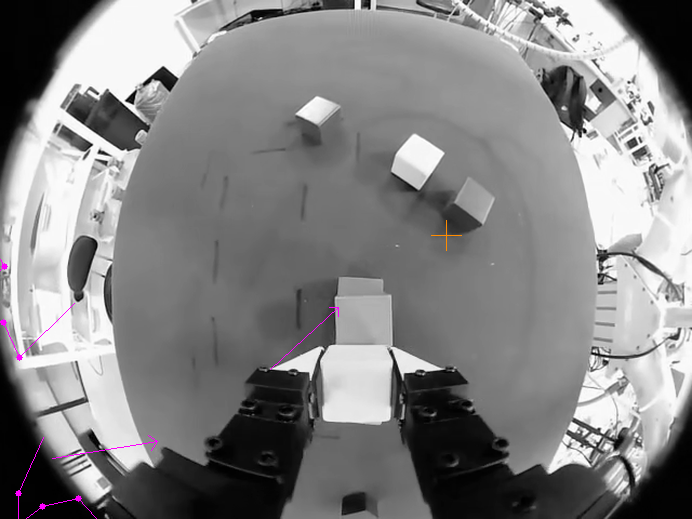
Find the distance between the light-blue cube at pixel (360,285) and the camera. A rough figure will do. Roughly 15 cm.
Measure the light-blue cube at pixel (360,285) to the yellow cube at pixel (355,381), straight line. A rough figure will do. Roughly 7 cm.
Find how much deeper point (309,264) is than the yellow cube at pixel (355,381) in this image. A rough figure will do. Roughly 9 cm.
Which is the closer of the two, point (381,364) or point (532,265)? Point (381,364).
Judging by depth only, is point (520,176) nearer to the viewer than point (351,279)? No.
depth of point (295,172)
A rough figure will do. Roughly 19 cm.
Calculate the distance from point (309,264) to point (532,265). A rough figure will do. Roughly 22 cm.
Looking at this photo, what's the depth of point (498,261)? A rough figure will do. Roughly 18 cm.
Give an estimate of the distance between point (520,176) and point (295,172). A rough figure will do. Roughly 24 cm.
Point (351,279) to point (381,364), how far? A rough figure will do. Roughly 7 cm.
